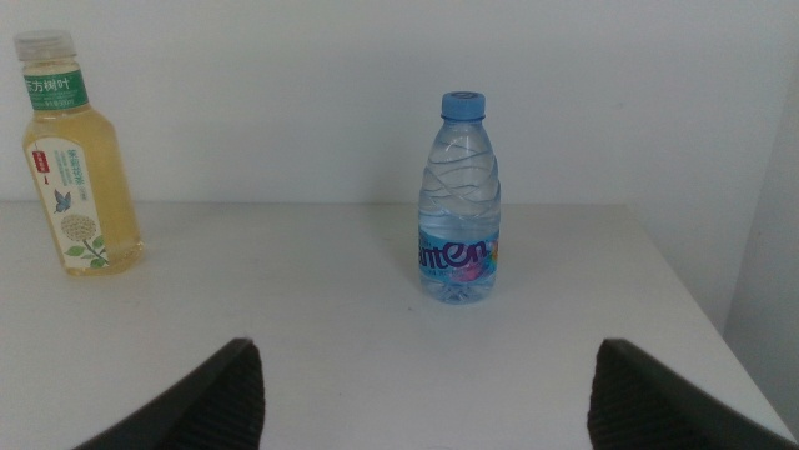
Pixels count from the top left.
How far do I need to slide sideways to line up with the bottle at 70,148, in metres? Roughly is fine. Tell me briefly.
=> The left/right gap between the gripper fingers and the bottle at 70,148 measures 0.27 metres left.
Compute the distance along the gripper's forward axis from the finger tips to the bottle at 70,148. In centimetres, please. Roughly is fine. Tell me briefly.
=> The approach depth from the fingertips to the bottle at 70,148 is about 35 centimetres.
